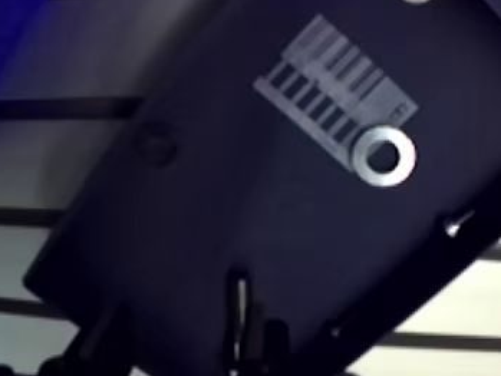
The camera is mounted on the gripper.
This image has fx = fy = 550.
### What would you say the width of the striped label at [326, 85] is? Report lengths in m. Leave out the unit.
0.042

### What distance is the black tray at [223, 193] from the camera at? Report lengths in m. Leave out the unit.
0.212

